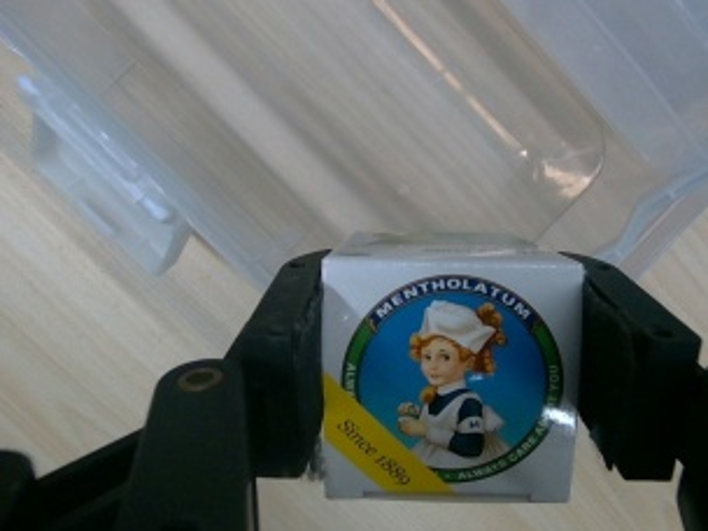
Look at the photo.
> Which sits further from the lens, the box near [448, 376] or pixel [19, 415]? Answer in JSON.
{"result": "pixel [19, 415]"}
> 200 millimeters — is the bin near [373, 122] closer than that to the camera? Answer in JSON.
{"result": false}
